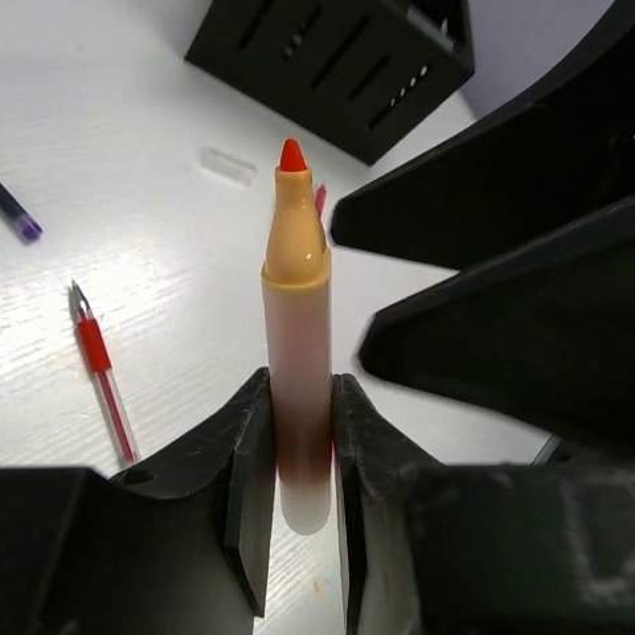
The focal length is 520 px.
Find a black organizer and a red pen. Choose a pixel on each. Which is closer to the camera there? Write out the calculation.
Black organizer: pixel (356, 72), depth ≈ 39.5 cm
Red pen: pixel (86, 323), depth ≈ 27.7 cm
Depths: 27.7 < 39.5
Closer: red pen
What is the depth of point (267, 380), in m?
0.13
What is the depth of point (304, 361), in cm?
11.5
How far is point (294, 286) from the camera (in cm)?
10.5
